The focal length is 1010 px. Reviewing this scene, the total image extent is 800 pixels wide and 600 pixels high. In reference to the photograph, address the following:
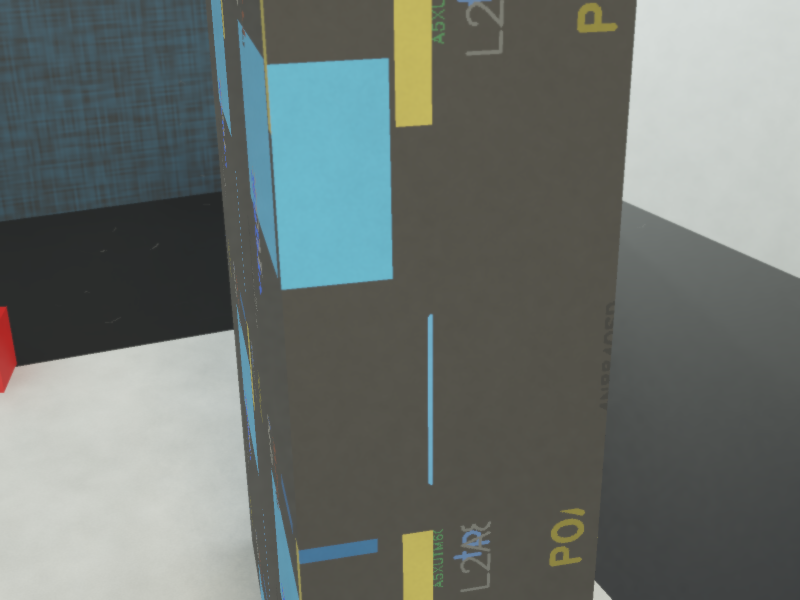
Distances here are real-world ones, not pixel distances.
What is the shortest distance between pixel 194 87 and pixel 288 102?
27.24 inches

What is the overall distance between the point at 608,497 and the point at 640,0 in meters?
2.230

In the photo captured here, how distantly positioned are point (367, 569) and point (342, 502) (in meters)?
0.016

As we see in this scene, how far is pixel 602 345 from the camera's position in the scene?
177mm

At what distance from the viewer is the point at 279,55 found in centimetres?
14.6

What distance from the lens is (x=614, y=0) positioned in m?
0.154

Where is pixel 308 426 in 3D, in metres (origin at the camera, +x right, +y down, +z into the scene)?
(-0.015, 0.021, 0.170)

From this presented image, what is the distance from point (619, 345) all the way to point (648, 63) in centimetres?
208.1

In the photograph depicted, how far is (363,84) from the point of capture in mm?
150

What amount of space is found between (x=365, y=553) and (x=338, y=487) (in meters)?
0.015

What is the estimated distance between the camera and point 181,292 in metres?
0.643

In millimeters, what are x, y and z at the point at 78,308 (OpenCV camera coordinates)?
(-198, 5, 621)

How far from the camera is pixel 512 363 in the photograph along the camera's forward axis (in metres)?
0.175

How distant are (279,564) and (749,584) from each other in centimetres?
21.1

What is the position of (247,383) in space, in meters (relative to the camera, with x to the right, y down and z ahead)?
(-0.046, 0.025, 0.304)

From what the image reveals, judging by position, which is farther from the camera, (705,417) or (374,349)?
(705,417)

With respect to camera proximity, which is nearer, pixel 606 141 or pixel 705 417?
pixel 606 141

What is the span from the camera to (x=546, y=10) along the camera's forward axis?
153mm

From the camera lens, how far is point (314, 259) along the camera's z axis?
6.26 inches

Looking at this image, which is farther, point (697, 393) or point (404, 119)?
point (697, 393)

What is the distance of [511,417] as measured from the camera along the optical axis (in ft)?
0.586
